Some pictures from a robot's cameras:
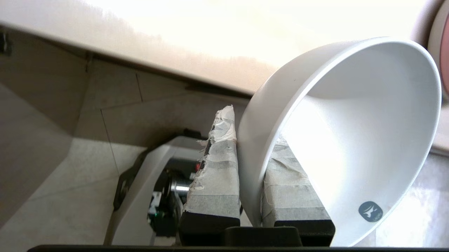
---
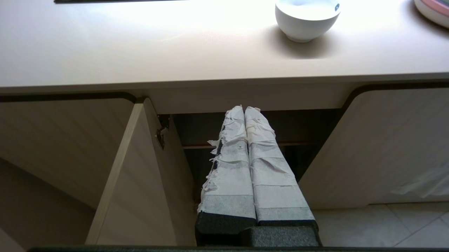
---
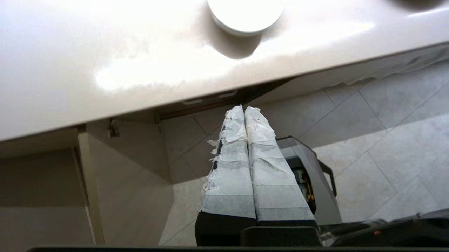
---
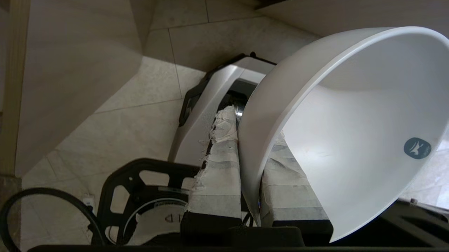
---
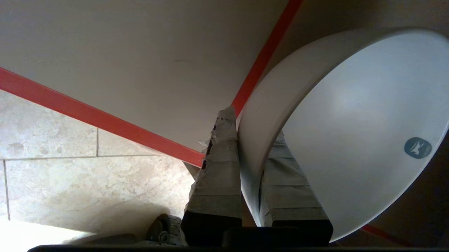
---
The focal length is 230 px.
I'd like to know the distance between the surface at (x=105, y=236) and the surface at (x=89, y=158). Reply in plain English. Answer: Looks like 24.6 cm.
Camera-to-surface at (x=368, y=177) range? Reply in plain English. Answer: Around 17.5 cm.
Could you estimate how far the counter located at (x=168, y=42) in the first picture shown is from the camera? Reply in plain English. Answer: 22.3 cm.
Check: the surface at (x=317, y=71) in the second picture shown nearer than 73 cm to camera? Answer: yes
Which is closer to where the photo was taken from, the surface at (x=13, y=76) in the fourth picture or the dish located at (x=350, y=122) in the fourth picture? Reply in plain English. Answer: The dish located at (x=350, y=122) in the fourth picture is nearer the lens.
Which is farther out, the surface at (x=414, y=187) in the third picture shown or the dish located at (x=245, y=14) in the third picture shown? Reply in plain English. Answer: That would be the surface at (x=414, y=187) in the third picture shown.
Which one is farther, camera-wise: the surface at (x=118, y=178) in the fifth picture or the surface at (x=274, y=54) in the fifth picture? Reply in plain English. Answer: Probably the surface at (x=118, y=178) in the fifth picture.
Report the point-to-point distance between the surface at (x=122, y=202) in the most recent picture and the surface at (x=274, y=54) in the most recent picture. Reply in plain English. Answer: My estimate is 65.6 cm.
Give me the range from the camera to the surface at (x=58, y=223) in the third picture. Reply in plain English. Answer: The camera is 98.2 cm from the surface at (x=58, y=223) in the third picture.
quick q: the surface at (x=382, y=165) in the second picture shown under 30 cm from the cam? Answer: no
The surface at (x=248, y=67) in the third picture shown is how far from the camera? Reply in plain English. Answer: Somewhere near 38.8 cm.
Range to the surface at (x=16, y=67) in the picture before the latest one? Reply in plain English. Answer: About 22.0 cm.
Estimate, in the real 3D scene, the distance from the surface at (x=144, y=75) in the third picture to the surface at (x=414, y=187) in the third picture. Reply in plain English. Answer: About 173.1 cm.
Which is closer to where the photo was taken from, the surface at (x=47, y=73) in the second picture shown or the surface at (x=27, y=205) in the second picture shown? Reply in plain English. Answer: The surface at (x=47, y=73) in the second picture shown, it seems.
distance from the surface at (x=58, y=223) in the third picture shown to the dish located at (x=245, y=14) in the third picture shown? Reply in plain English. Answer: Close to 115.2 cm.
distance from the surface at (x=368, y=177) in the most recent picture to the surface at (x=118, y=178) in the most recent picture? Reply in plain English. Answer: About 62.0 cm.
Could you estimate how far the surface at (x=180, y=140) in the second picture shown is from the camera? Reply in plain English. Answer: 79.8 cm, roughly.
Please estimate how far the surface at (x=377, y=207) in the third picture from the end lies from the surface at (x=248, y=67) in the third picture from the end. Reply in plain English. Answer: About 145.2 cm.
